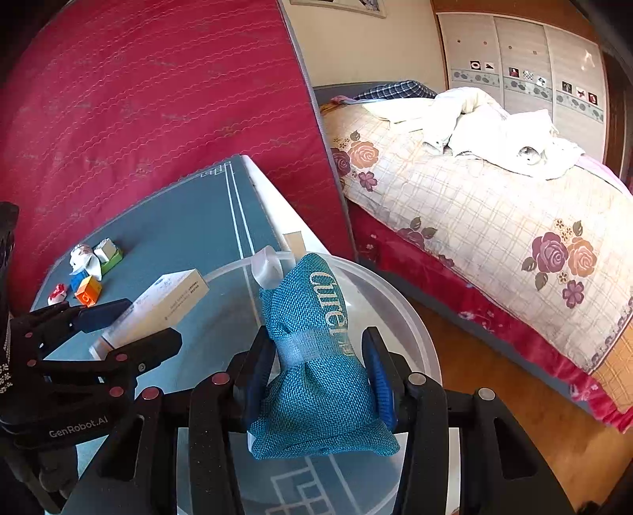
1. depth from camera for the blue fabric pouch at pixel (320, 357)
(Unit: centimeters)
9.5 centimeters
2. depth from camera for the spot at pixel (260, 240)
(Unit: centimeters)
30.2 centimeters
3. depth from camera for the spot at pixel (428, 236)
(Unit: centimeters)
78.6 centimeters
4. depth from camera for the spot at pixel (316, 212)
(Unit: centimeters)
90.9 centimeters
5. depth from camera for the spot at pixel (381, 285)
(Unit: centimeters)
17.9 centimeters
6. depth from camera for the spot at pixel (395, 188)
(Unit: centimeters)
83.1 centimeters
